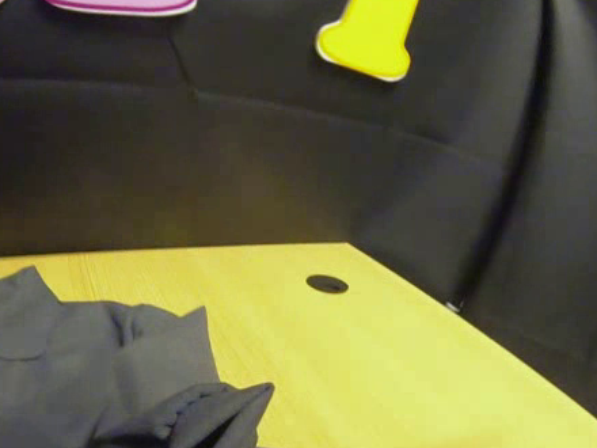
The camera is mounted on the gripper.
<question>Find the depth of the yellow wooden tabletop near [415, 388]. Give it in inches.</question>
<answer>14.8 inches or so.</answer>
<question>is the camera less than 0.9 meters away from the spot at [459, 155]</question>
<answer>yes</answer>
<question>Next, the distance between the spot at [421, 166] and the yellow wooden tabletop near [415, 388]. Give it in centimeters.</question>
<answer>My estimate is 38.9 centimeters.</answer>
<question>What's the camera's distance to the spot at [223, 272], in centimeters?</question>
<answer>49.1 centimeters from the camera.</answer>
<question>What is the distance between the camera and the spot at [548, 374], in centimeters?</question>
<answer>Somewhere near 57.9 centimeters.</answer>
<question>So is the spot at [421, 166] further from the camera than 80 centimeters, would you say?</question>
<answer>no</answer>
